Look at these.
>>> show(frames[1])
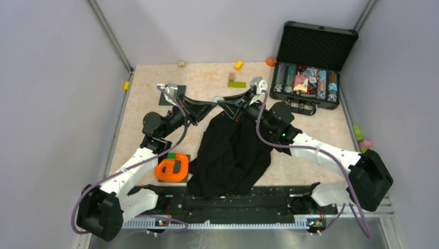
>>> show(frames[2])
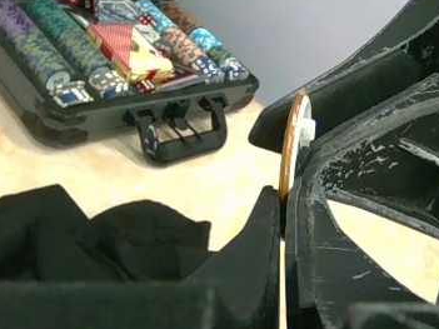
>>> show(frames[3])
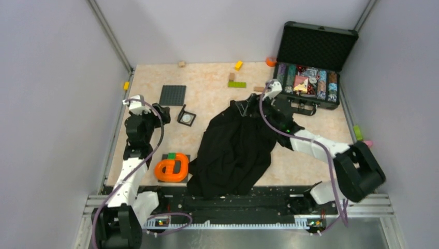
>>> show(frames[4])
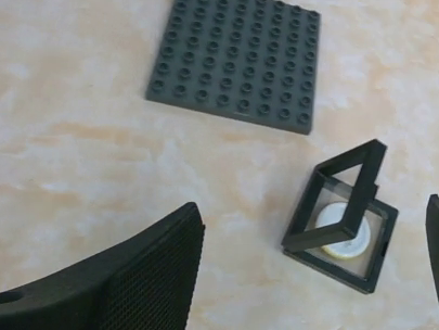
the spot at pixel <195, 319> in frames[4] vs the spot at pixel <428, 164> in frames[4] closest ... The spot at pixel <195, 319> in frames[4].
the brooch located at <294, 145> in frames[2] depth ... 146 mm.
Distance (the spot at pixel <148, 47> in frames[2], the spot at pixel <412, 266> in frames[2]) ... 446 mm.
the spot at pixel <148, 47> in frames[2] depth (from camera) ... 679 mm.
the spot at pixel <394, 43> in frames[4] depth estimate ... 430 mm.
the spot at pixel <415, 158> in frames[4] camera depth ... 376 mm.
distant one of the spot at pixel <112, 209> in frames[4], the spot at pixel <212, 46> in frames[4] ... The spot at pixel <212, 46> in frames[4].
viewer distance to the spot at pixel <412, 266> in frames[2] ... 704 mm.
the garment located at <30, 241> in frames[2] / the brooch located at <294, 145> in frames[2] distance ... 341 mm.
